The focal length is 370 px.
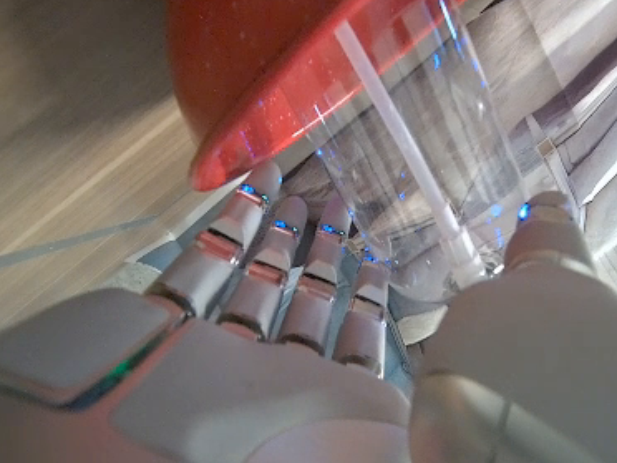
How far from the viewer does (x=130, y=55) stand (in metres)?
0.149

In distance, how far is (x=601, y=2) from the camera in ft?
1.826

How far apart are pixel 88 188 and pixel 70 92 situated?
11.7 cm

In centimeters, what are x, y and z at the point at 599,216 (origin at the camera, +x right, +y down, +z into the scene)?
(59.9, -2.9, 69.2)

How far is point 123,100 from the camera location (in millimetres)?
176

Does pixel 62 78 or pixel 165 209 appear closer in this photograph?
pixel 62 78

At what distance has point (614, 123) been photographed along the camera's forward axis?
0.606 metres

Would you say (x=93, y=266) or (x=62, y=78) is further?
(x=93, y=266)

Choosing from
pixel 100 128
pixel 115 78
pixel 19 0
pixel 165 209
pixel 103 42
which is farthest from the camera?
pixel 165 209

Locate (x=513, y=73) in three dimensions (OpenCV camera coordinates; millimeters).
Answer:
(332, -234, 572)

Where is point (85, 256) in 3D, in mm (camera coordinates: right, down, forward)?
(-231, 26, 417)

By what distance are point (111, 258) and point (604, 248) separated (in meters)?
0.930

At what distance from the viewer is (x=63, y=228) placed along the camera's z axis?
0.930 feet

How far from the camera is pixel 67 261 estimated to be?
15.06 inches

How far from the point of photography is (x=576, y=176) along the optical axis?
599mm

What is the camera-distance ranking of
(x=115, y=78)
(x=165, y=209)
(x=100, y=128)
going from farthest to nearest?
(x=165, y=209) → (x=100, y=128) → (x=115, y=78)

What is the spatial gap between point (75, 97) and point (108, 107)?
0.078 feet

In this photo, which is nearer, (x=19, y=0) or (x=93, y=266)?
(x=19, y=0)

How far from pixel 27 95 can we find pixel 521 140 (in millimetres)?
649

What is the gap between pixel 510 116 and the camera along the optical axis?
22.95 inches

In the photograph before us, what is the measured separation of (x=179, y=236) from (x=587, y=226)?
2.703 ft

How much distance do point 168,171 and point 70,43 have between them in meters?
0.235

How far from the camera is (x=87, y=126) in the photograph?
0.576 feet
